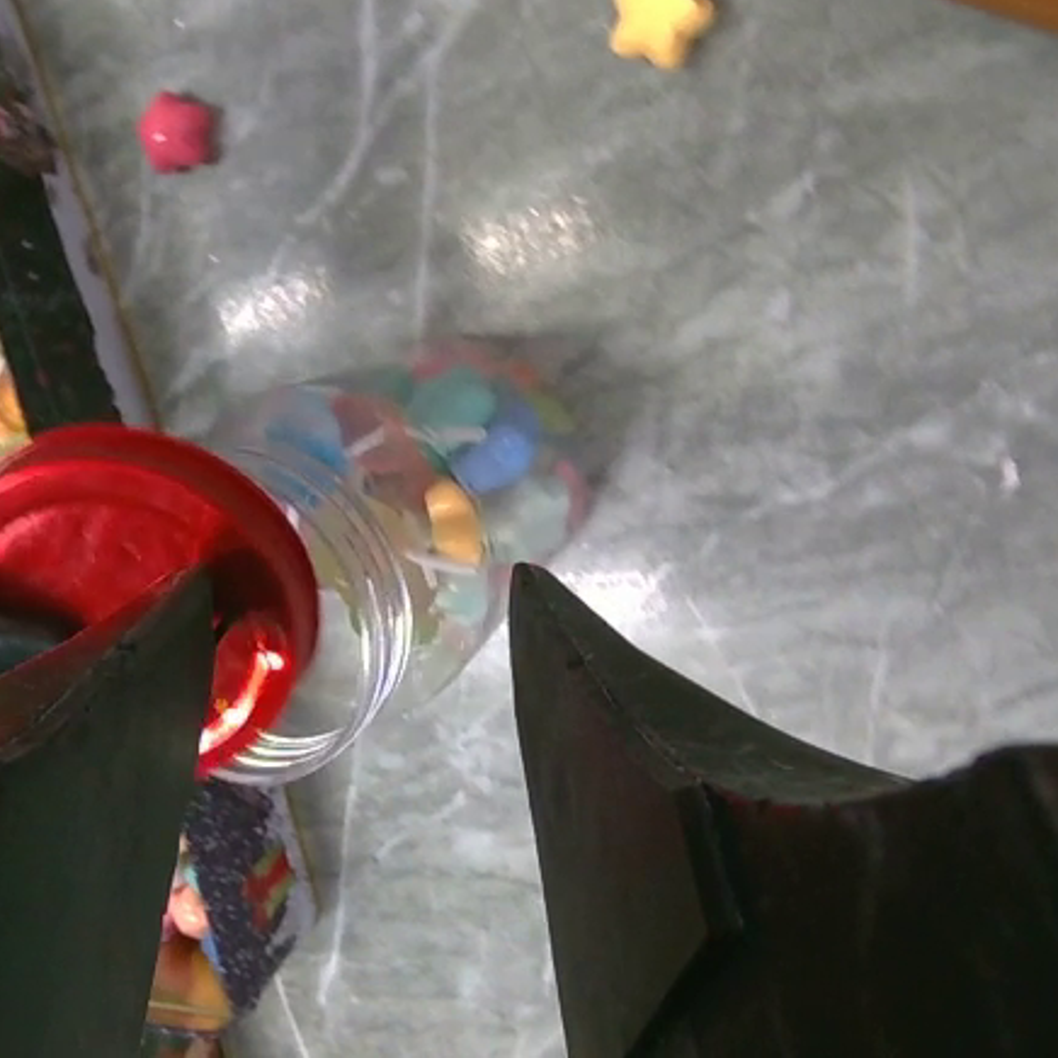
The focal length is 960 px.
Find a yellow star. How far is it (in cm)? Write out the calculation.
Pixel: (661, 13)
Endpoints: (616, 11), (713, 16)
Apparent size = sqrt((713 - 616)^2 + (16 - 11)^2) = 97 px
Physical size: about 2.2 cm
Depth = focal length * physical size / apparent size = 960 * 2.2 / 97 = 21.8 cm
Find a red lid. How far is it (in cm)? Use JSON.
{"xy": [107, 510], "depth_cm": 15.1}
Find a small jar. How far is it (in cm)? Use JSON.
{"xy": [447, 457], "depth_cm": 20.0}
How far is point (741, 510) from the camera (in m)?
0.253
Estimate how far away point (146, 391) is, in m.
0.324
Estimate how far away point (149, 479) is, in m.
0.149
